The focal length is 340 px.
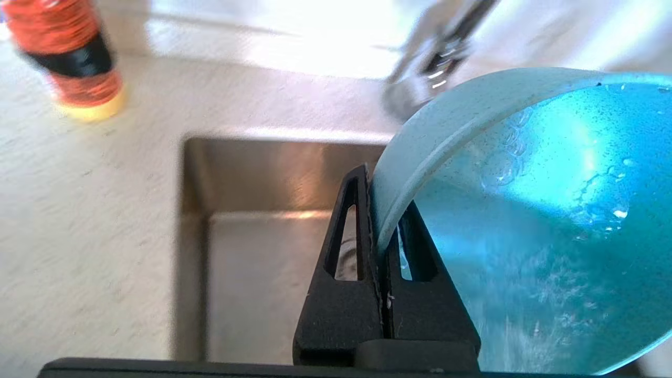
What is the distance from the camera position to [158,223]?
28.3cm

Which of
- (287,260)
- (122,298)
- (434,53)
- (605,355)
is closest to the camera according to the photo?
(605,355)

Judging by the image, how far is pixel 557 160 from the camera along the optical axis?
5.40 inches

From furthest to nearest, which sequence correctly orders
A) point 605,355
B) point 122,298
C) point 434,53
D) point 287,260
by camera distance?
point 287,260 > point 434,53 > point 122,298 > point 605,355

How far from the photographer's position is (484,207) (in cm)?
15.2

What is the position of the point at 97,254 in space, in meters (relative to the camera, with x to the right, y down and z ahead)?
(-0.185, 0.047, 0.259)

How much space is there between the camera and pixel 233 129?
0.351 m

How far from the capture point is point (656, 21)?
44.5 cm

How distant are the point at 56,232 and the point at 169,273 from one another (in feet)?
0.290

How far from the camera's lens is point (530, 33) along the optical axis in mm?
414

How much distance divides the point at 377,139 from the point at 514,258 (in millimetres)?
269

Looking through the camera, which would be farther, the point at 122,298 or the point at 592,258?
the point at 122,298

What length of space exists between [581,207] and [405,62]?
32.1cm

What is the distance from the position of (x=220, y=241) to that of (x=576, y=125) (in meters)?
0.447

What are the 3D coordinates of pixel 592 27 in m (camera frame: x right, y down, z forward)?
(0.318, -0.208, 0.426)

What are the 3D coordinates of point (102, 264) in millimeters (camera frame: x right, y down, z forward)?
(-180, 54, 256)

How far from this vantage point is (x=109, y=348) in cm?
23.5

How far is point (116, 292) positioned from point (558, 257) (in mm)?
283

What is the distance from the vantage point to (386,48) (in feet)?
1.342

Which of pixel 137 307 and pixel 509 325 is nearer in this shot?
pixel 509 325

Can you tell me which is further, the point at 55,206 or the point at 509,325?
the point at 55,206

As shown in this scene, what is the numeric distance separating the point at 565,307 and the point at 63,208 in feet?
1.103

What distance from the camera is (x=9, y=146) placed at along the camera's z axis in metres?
0.276
